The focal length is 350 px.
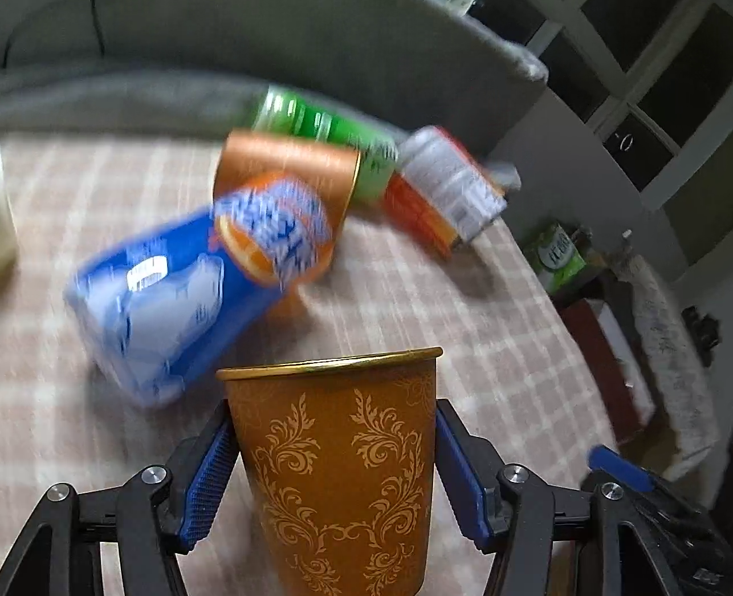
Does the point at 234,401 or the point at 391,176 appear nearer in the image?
the point at 234,401

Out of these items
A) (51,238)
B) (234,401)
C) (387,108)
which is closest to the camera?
(234,401)

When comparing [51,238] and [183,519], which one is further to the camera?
[51,238]

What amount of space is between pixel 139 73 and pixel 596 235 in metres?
0.974

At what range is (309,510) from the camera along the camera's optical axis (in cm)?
7.6

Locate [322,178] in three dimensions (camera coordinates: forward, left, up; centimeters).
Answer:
(19.4, 2.5, 6.9)

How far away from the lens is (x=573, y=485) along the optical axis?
233mm

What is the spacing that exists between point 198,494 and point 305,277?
127mm

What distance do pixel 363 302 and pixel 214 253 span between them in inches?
4.95

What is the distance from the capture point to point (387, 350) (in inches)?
8.68

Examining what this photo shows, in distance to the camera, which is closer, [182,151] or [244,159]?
[244,159]

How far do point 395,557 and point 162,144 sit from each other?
0.307m

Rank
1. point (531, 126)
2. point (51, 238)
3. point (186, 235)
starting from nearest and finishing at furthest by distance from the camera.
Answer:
point (186, 235)
point (51, 238)
point (531, 126)

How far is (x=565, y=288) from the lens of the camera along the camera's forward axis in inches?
26.25

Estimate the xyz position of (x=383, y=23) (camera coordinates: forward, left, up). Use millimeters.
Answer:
(262, -23, 263)

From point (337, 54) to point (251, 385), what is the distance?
0.325 m

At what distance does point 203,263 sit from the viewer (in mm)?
121

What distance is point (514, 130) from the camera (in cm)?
42.5

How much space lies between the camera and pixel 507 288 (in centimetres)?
34.6

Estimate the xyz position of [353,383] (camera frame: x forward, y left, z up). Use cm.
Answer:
(7.8, 0.3, -1.9)

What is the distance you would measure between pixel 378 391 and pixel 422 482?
35 mm

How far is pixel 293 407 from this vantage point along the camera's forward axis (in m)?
0.077

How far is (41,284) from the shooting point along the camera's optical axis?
0.130m
